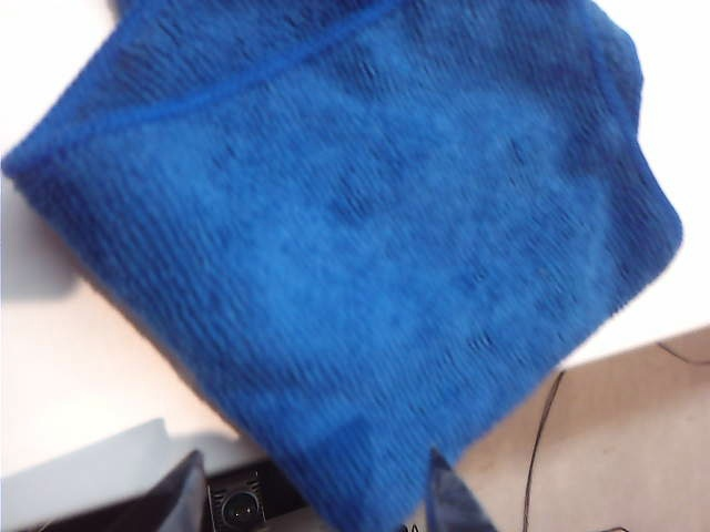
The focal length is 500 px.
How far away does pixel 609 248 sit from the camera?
0.567 feet

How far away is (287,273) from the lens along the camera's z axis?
114 mm

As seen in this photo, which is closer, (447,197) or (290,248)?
(290,248)

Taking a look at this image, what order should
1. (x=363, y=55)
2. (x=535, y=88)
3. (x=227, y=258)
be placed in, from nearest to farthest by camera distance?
(x=227, y=258), (x=363, y=55), (x=535, y=88)

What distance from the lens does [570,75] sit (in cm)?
15.7

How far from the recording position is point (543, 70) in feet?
0.507

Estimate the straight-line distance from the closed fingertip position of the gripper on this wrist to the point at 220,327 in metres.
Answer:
0.034

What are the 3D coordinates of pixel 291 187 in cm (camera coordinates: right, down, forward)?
(-1.8, -1.9, 12.2)

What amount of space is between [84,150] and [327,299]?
2.29 inches

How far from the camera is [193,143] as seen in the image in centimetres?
10.7

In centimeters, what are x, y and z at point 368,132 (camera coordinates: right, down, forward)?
(0.1, -3.6, 13.5)

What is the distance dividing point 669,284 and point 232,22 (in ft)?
0.633

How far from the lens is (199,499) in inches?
3.67

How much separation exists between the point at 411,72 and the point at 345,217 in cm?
4.6

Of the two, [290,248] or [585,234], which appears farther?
[585,234]

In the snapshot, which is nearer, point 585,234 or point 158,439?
point 158,439

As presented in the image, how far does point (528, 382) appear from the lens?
0.155 m

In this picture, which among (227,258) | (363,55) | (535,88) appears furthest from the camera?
(535,88)

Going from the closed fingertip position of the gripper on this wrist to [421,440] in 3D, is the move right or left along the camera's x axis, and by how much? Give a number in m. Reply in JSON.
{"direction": "right", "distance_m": 0.024}

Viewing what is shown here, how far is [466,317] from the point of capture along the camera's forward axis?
0.476 feet

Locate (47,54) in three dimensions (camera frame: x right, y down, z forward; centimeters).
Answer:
(-7.2, -4.8, 11.4)

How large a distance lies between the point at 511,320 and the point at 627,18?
142 mm

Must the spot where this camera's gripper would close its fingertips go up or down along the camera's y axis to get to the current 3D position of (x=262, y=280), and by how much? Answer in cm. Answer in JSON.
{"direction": "up", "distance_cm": 3.5}

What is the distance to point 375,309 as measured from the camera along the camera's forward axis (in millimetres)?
127

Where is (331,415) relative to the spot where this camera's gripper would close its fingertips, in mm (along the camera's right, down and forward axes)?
(1, -3, 23)

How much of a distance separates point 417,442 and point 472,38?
11.3 cm

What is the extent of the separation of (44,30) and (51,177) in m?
0.044
